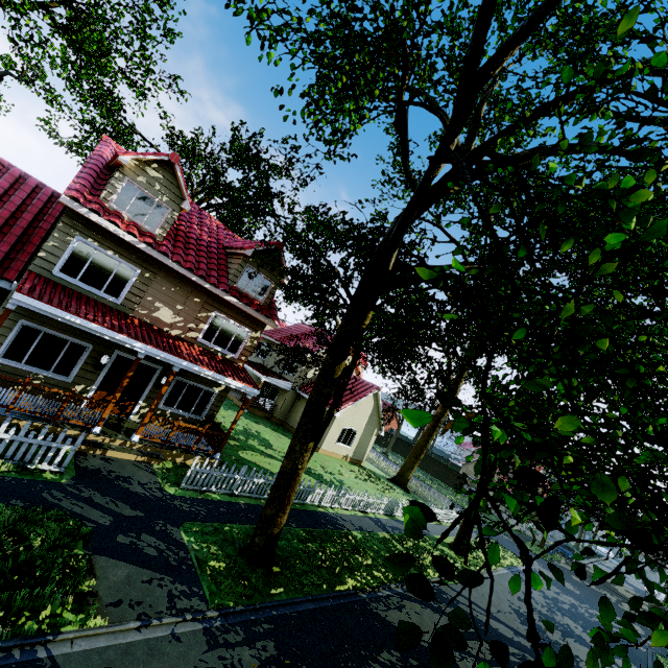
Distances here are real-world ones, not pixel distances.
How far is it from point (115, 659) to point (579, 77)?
1246cm

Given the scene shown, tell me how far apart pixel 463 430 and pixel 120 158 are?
41.1 ft

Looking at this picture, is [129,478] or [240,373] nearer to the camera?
[129,478]

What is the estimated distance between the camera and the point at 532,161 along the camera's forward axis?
3.60m

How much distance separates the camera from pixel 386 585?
11.6 metres

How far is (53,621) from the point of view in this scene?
17.2 ft

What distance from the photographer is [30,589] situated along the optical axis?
548cm

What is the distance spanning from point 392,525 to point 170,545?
13167 millimetres

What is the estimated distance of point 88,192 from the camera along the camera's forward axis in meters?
10.5

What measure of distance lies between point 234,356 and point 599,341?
1384cm

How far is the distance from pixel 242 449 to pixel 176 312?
818cm

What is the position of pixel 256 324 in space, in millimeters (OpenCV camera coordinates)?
(-3519, -449, 15117)

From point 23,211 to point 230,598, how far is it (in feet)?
44.8

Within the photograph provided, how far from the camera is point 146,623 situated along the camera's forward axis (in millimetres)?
5918

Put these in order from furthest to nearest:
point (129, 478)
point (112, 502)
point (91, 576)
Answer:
point (129, 478)
point (112, 502)
point (91, 576)

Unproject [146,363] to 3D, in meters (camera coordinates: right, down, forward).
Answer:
(-7.02, 1.11, 12.51)

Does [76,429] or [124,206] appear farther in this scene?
[124,206]

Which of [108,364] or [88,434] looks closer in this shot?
[88,434]

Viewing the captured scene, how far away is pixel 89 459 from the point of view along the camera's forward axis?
954 cm

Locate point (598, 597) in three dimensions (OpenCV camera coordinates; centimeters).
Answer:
(2133, 2124, 2692)

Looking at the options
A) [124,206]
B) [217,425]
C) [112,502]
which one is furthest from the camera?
[217,425]

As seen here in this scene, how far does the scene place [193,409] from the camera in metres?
14.2

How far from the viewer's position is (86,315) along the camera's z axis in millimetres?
9531
